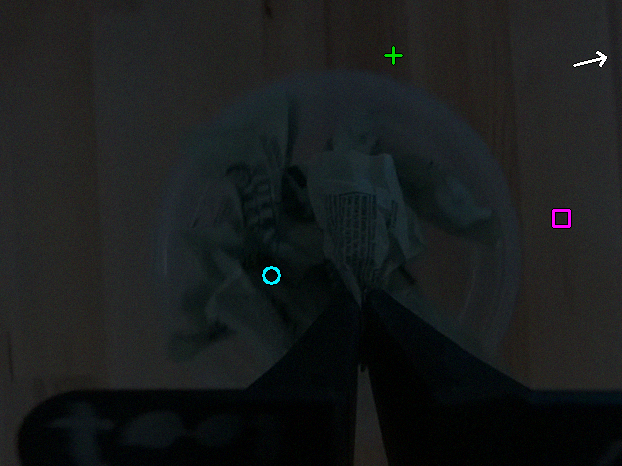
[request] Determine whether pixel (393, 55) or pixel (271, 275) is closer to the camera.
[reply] pixel (271, 275)
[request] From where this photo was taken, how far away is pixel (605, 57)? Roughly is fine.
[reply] 0.17 m
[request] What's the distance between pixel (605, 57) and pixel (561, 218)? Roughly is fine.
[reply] 0.07 m
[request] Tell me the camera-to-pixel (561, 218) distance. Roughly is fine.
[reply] 0.17 m
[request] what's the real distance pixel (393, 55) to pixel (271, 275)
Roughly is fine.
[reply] 0.11 m
